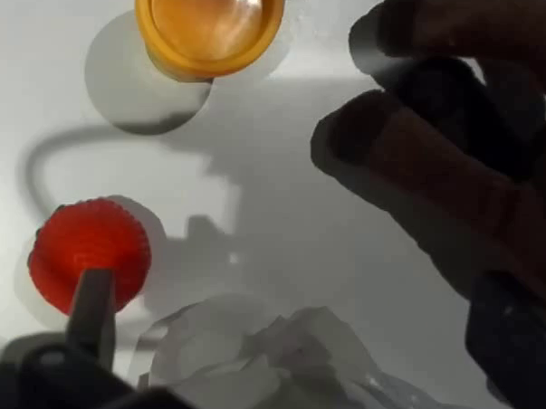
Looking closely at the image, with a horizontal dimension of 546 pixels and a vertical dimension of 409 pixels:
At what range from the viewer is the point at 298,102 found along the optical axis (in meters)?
0.289

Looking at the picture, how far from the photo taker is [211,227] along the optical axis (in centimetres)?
28.1

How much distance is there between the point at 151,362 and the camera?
0.277 meters

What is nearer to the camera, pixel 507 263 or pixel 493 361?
pixel 493 361

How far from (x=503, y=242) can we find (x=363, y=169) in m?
0.060

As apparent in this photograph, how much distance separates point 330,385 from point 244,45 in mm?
118

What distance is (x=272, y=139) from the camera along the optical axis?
0.286 m

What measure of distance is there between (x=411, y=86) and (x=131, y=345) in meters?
0.155

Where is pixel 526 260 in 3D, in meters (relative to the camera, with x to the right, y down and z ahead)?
(0.095, 0.021, 0.272)

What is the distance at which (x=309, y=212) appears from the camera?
0.956 feet

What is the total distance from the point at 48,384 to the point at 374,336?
21.3 centimetres

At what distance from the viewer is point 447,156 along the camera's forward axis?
26.9 centimetres

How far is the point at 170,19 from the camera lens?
22.4 cm

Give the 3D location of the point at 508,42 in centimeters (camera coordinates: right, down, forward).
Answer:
(8.3, -5.8, 25.3)

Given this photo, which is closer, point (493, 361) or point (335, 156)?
point (493, 361)

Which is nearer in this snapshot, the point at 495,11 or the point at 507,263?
the point at 495,11

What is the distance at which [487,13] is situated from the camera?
0.254 m
